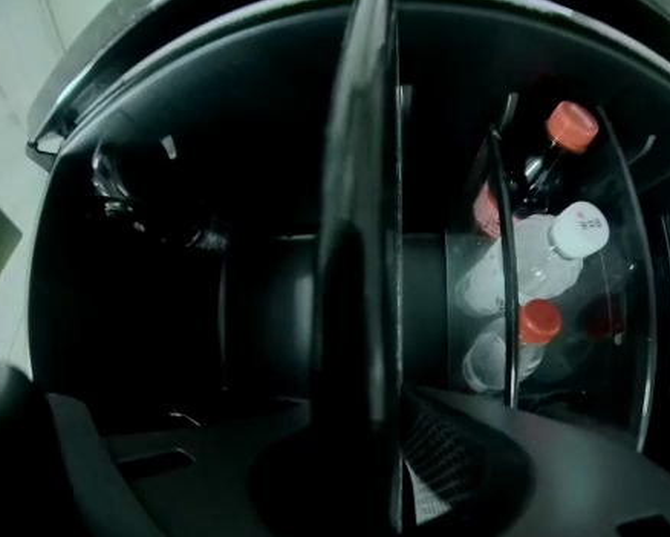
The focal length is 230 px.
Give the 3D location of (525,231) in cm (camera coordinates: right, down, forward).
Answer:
(13.1, -2.7, 12.6)

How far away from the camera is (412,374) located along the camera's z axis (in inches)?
12.91

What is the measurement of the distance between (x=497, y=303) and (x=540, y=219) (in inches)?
3.48

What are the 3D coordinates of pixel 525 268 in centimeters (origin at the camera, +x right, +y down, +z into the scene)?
(12.9, 0.0, 12.4)

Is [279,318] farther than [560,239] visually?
Yes

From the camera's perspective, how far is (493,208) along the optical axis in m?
0.161

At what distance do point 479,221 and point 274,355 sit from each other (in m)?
0.381

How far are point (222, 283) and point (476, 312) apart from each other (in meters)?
0.436

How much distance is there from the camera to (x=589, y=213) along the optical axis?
7.8 cm

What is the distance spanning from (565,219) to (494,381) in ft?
0.585

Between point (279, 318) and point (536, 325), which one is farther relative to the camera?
point (279, 318)

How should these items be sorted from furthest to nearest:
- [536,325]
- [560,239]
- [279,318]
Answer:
[279,318]
[536,325]
[560,239]

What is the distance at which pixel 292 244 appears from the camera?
425mm

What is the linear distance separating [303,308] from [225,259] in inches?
7.43

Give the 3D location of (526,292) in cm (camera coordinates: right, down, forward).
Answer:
(13.4, 1.8, 12.8)

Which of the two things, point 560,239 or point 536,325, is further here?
point 536,325

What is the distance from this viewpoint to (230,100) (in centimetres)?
14.8

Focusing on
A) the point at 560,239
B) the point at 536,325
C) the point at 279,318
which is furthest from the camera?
the point at 279,318

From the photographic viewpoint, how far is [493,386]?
186 mm

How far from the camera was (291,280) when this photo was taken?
415 mm

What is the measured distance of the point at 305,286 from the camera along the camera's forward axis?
40.7 cm

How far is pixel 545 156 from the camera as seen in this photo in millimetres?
106
